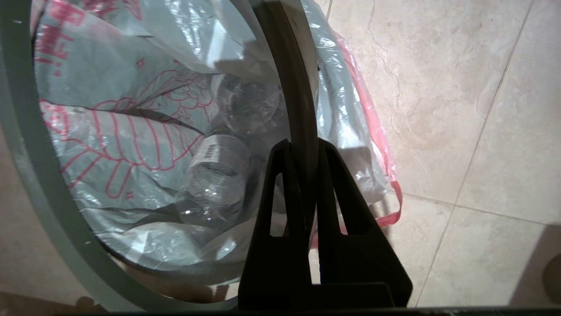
**Question:** Out of the point at (488, 73) and the point at (416, 297), which is closer in?
**Answer:** The point at (488, 73) is in front.

**Question:** Quick one: depth of the point at (535, 155)?
**Answer:** It's about 480 mm away.

**Question:** Find the depth of the point at (400, 216).
**Answer:** The depth is 521 mm.

**Question:** So how far away from us is the point at (423, 157) in this picture?
**Answer:** The depth is 491 mm.

